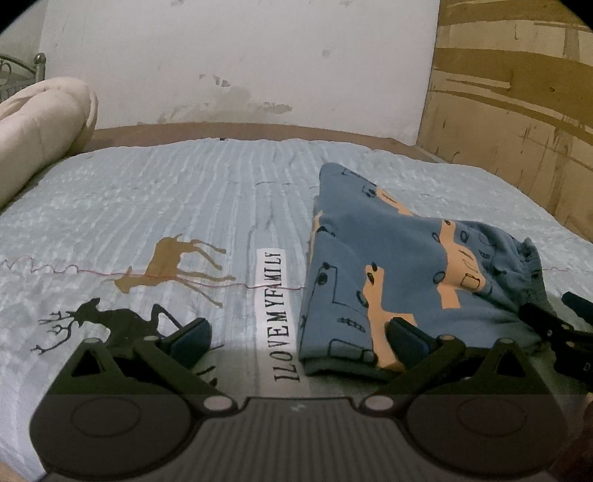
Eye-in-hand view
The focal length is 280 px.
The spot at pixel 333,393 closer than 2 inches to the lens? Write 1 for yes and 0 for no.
0
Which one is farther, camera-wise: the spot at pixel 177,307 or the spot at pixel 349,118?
The spot at pixel 349,118.
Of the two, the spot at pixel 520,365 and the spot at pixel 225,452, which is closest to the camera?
The spot at pixel 225,452.
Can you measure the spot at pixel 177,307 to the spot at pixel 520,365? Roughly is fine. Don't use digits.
Seven inches.
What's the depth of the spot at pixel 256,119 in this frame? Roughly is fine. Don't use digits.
Fifty inches.
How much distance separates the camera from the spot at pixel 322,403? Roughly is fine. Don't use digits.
Two inches.
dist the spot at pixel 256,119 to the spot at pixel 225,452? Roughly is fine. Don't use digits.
Fifty-seven inches.
